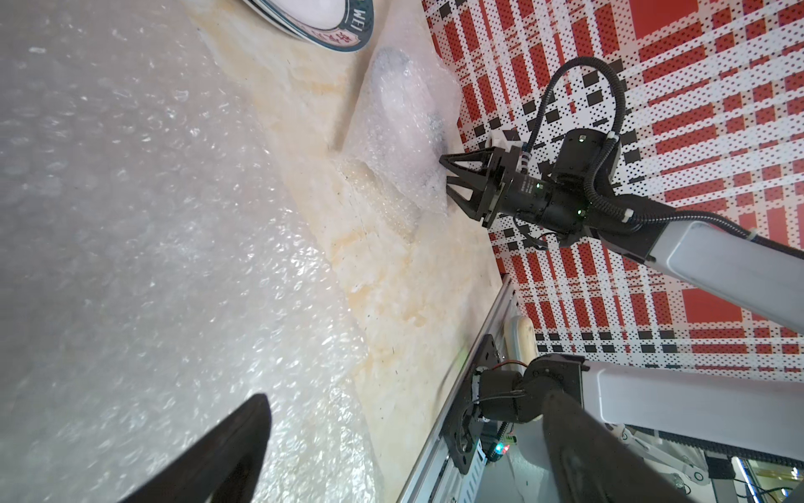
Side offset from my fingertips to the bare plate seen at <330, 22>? Left 7.8 centimeters.
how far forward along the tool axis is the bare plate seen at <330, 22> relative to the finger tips 29.9 centimeters.
